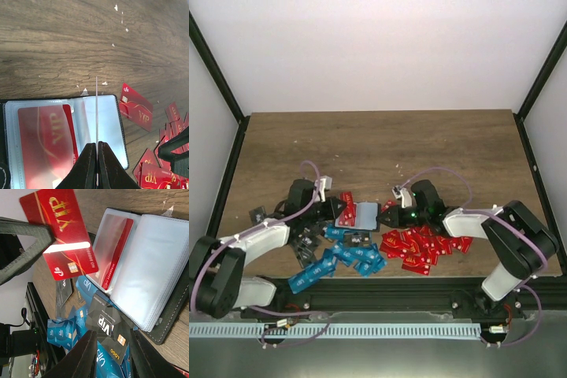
Input: How far in the gripper's pointing direction does the held card at (59, 232) lie beyond the fingertips? Answer in meters.
Output: Roughly 0.081 m
Input: How should I move, left or right, to get my gripper in line with the held card at (59, 232)?
Output: Left
Input: Does the holder at (158, 263) lie closer than 0.04 m to the tips of the claw?
Output: No
